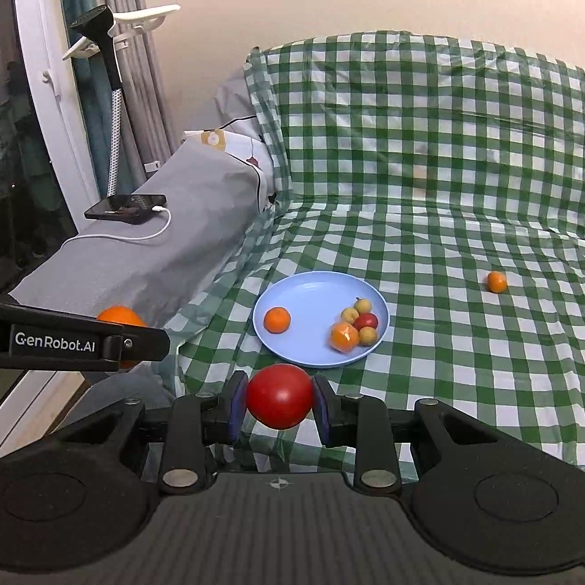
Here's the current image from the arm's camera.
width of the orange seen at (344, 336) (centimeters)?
3.8

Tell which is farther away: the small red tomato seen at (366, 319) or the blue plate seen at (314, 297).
blue plate

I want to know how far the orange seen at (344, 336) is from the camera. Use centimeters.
42.9

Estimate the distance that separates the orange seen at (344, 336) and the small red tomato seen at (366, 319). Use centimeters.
5.0

